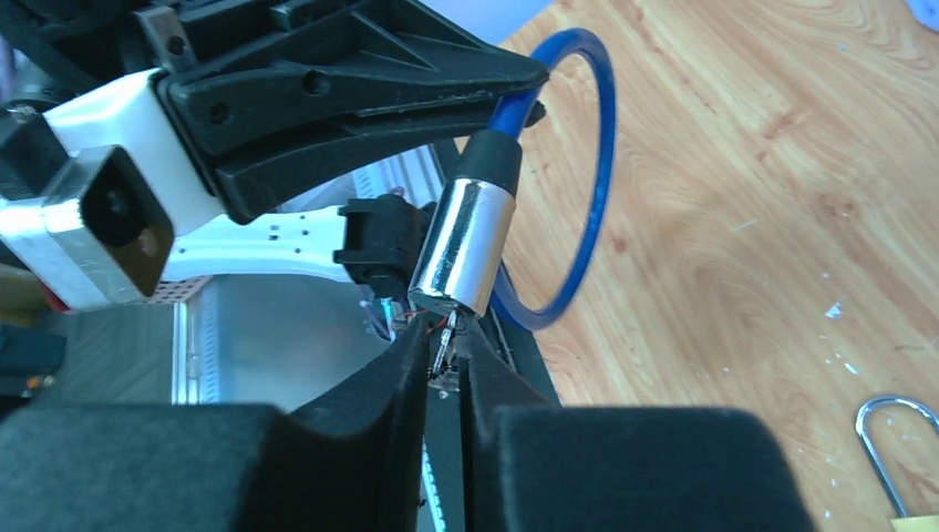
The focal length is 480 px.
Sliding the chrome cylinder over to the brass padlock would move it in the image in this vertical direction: down.
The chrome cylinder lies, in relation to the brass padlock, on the left side of it in the image.
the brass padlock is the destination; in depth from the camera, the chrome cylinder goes farther
